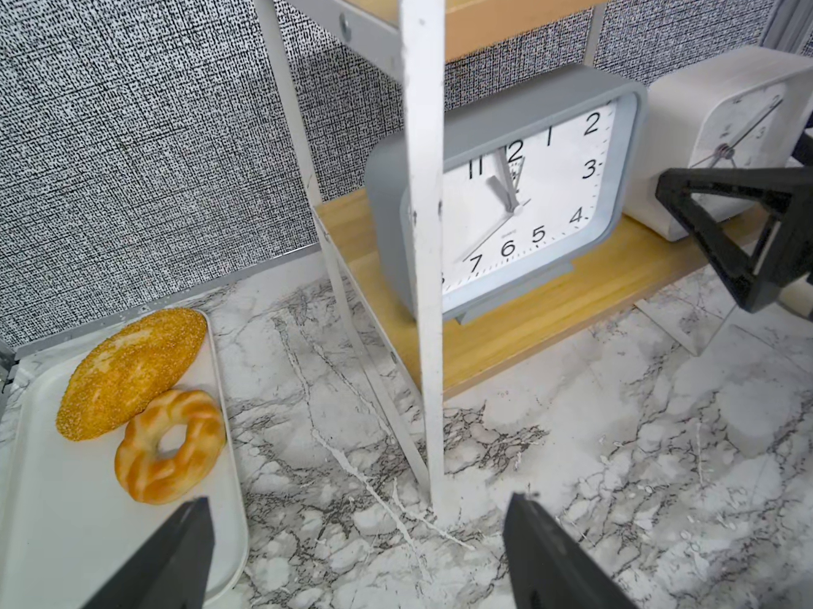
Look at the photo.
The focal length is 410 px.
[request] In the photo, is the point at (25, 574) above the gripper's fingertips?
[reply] No.
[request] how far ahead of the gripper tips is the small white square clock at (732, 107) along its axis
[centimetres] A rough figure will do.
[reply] 17 centimetres in the pointing direction.
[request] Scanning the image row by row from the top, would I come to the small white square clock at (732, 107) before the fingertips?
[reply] Yes.
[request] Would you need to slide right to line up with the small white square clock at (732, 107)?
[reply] yes
